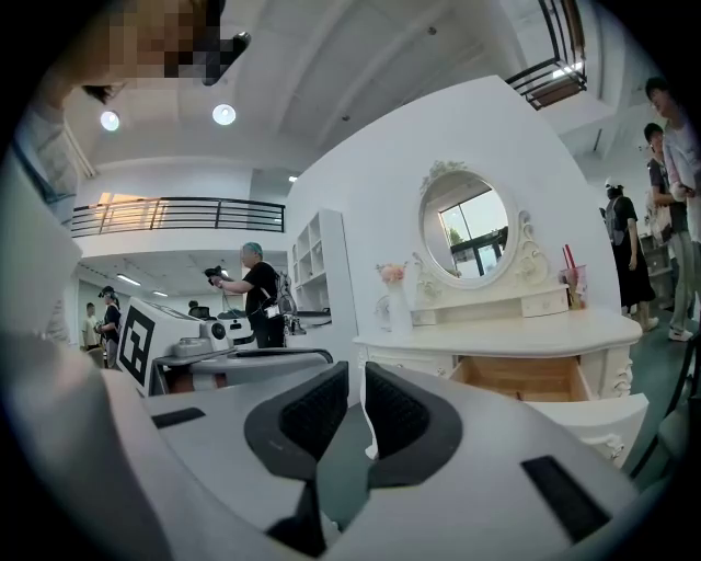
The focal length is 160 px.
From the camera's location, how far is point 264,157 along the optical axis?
3.467m

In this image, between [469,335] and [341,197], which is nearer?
[469,335]

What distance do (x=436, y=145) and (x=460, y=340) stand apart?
1026mm

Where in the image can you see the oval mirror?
(468, 230)

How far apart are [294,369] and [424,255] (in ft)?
2.998

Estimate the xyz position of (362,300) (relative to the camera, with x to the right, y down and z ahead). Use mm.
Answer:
(81, 178, 1409)

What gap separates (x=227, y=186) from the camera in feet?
10.306

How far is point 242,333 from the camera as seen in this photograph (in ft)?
6.735

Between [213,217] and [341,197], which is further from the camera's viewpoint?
[213,217]

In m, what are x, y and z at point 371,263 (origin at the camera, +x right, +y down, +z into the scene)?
(0.150, -0.129, 1.275)

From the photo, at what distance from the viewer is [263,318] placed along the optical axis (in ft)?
3.977

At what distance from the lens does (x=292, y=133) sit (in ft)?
11.617

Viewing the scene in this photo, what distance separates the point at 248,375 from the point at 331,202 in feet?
6.408

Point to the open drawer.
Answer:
(527, 377)

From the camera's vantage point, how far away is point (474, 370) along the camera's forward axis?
384mm

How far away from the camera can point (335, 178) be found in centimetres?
169.3

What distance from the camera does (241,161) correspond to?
318.9 centimetres

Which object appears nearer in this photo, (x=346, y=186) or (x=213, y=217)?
(x=346, y=186)

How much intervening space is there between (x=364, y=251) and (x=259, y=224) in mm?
3206
